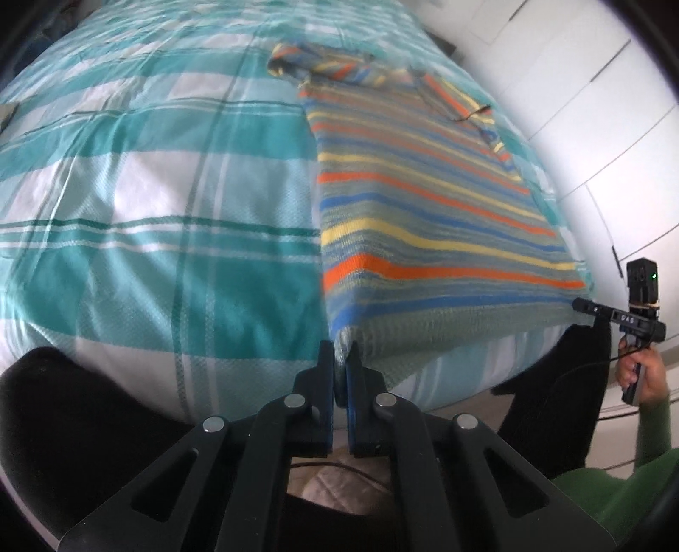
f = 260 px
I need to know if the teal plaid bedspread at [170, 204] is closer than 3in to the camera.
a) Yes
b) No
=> b
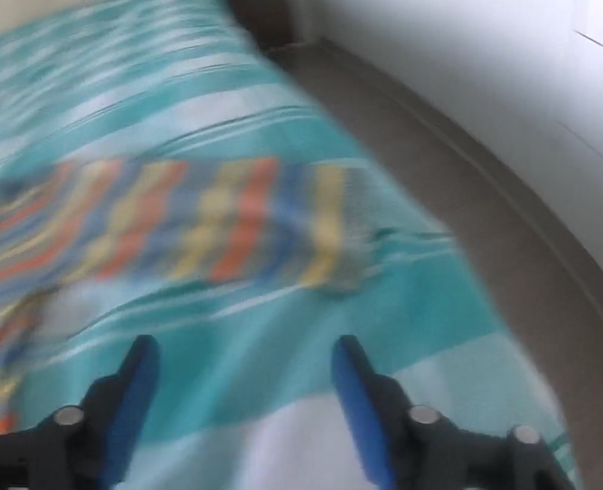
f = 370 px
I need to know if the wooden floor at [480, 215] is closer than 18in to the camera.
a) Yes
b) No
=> b
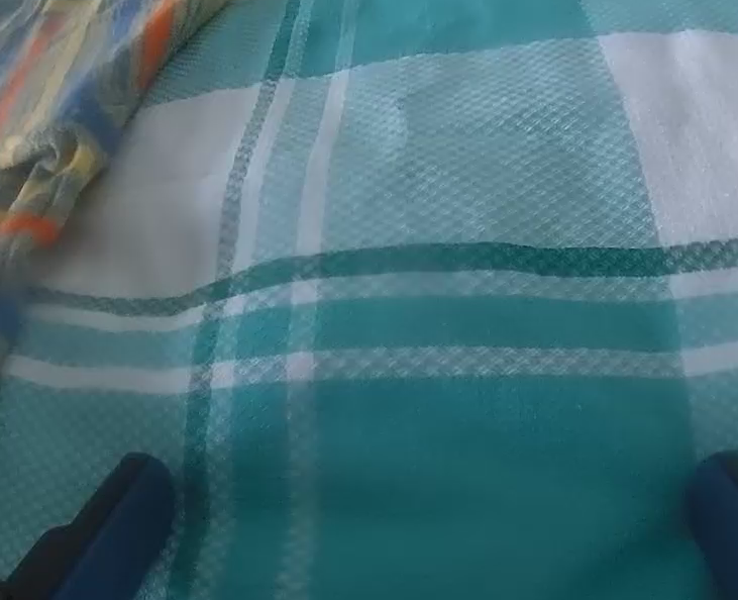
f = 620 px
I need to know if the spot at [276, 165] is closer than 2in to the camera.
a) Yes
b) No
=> b
